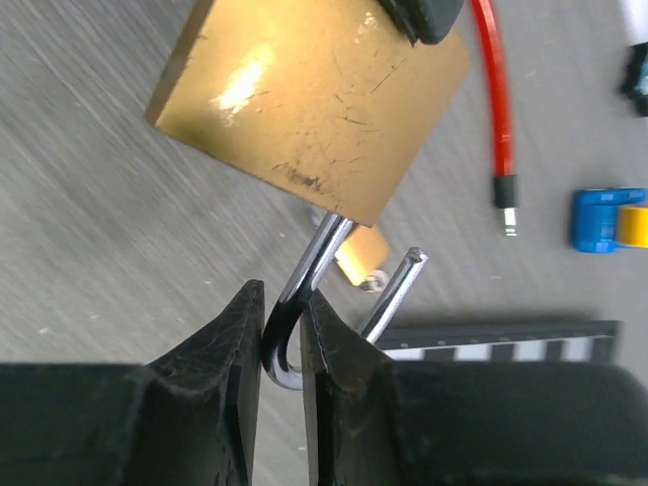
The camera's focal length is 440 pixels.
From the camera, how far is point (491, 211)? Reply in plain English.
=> Point (491, 211) appears at a camera distance of 36.6 cm.
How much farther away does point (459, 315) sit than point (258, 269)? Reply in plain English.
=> The depth gap between point (258, 269) and the farther point (459, 315) is 9.9 cm.
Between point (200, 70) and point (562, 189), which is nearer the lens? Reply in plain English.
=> Of point (562, 189) and point (200, 70), the one in front from the camera's view is point (200, 70).
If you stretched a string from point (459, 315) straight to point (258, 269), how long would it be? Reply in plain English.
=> From point (459, 315) to point (258, 269) it is 18.3 cm.
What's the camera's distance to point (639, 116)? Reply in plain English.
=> Seen from the camera, point (639, 116) lies at a depth of 46.5 cm.
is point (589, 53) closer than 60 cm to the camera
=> Yes.
